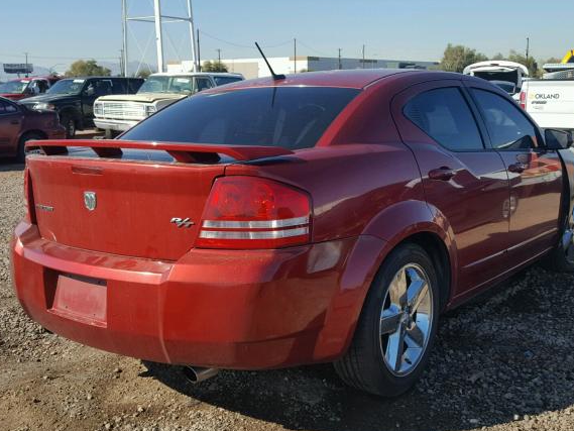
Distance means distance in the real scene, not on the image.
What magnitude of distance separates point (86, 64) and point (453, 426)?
8250 cm

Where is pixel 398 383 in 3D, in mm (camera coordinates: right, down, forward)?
(559, 835, 3097)

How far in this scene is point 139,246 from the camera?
107 inches

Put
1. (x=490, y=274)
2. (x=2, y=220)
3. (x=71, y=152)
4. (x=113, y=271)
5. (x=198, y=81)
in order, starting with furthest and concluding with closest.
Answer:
(x=198, y=81) > (x=2, y=220) > (x=490, y=274) > (x=71, y=152) > (x=113, y=271)

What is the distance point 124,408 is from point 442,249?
6.09ft

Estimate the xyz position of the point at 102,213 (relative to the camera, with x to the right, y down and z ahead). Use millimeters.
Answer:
(-833, -9, 2831)

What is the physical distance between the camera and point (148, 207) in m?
2.68

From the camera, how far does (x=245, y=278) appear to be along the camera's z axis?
8.03ft

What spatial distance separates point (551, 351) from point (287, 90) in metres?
2.20

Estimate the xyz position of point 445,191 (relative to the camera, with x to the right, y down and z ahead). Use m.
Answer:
(0.86, -0.13, 3.37)

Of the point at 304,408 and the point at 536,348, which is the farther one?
the point at 536,348

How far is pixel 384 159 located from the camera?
119 inches

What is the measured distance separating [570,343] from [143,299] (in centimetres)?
267

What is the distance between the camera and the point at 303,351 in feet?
8.70

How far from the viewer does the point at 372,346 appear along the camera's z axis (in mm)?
2886

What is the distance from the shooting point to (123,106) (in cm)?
1367

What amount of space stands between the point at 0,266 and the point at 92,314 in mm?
3130

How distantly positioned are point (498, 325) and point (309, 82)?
2.02m

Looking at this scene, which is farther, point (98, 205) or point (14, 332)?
point (14, 332)

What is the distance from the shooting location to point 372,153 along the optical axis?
2.99 m

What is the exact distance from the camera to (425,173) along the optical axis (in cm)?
325

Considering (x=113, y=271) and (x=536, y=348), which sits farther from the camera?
(x=536, y=348)

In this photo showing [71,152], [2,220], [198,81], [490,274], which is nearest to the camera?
[71,152]
